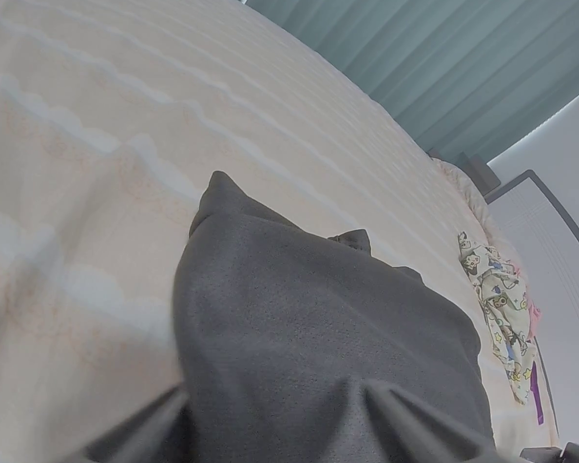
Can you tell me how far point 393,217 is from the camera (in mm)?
326

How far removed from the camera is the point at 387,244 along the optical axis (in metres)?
0.27

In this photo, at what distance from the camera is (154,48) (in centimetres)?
21.5

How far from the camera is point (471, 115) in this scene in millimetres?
1344

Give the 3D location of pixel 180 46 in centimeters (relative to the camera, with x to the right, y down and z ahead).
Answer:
(-12.6, -22.3, 25.1)

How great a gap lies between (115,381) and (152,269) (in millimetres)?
50

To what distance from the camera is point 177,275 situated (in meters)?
0.11

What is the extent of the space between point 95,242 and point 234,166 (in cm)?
11.0

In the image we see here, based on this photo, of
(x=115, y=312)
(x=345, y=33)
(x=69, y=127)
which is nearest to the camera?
(x=115, y=312)

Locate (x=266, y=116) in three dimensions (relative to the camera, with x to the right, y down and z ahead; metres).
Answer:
(-0.024, -0.123, 0.261)

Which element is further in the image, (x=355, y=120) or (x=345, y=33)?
(x=345, y=33)

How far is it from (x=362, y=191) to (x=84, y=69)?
0.30 meters

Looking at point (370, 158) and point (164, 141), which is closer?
point (164, 141)

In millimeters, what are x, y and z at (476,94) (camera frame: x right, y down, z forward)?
(1121, -850, 1235)

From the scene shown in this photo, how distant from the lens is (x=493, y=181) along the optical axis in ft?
4.64

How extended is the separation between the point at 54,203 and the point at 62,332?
58 millimetres

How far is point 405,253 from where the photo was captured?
290mm

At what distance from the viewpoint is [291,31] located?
114.9 centimetres

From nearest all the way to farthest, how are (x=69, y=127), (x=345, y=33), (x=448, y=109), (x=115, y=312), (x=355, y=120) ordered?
1. (x=115, y=312)
2. (x=69, y=127)
3. (x=355, y=120)
4. (x=345, y=33)
5. (x=448, y=109)

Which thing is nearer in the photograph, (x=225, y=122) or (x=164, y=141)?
(x=164, y=141)

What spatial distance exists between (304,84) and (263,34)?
0.27m

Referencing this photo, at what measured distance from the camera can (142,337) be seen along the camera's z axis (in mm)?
84

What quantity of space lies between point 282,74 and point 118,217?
408 millimetres
